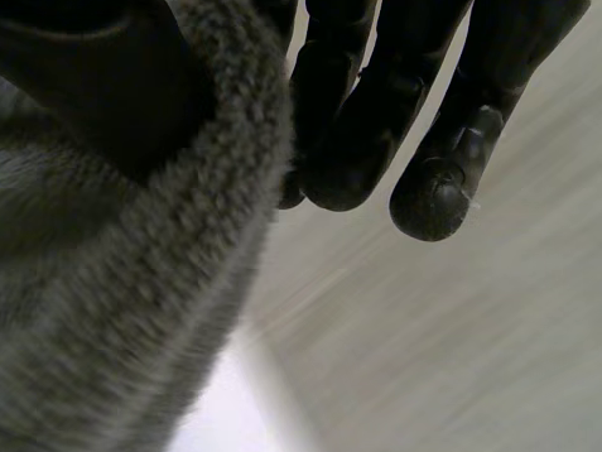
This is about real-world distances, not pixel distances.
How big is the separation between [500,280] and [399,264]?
0.364ft

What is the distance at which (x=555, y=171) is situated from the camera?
20.94 inches

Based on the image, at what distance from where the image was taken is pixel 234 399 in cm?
54.6

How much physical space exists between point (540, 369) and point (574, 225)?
0.15 m

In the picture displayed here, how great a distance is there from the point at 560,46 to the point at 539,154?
11.9cm

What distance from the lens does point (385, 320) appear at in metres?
0.59

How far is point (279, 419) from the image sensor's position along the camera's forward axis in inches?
23.05

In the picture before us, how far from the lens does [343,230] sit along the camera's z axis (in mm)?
629

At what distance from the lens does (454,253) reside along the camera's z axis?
1.853 ft

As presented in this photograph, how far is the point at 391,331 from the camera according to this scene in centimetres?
58.3

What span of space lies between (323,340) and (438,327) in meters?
0.14

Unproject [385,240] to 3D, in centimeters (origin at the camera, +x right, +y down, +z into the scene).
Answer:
(10.0, 1.8, 60.3)

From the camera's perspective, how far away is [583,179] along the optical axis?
51.9 centimetres

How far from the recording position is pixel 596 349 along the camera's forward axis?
49.0 centimetres

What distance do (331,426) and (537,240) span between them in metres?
0.32

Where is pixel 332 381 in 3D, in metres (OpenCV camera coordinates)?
(0.038, 0.191, 0.605)

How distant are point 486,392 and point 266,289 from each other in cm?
29.3

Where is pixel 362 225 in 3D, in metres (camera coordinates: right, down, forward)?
(0.075, 0.000, 0.620)
